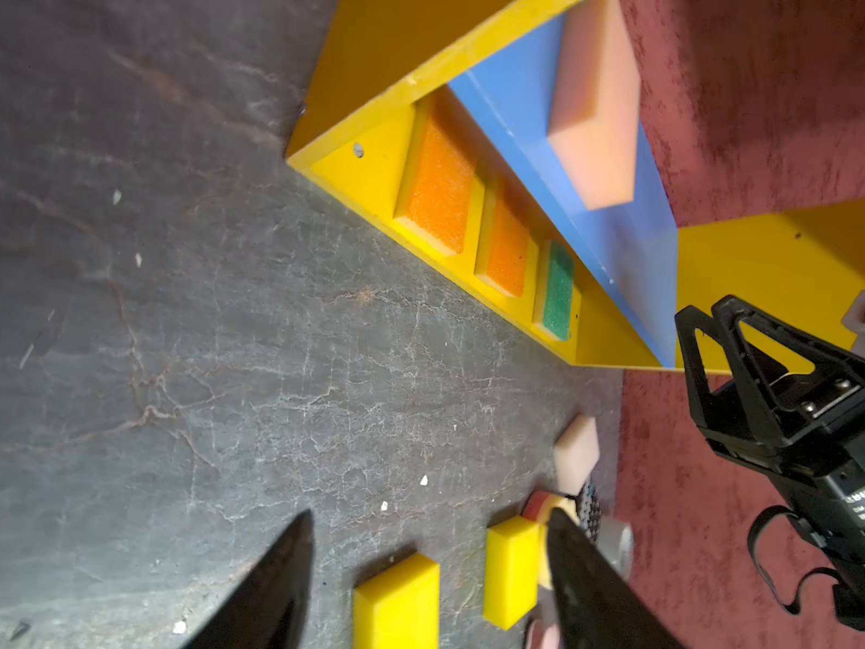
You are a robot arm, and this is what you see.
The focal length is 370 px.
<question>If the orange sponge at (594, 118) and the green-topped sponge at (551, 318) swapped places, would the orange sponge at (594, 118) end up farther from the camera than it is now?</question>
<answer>yes</answer>
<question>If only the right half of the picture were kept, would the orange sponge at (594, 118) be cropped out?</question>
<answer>no</answer>
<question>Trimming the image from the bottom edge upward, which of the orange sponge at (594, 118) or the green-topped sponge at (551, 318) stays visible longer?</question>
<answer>the orange sponge</answer>
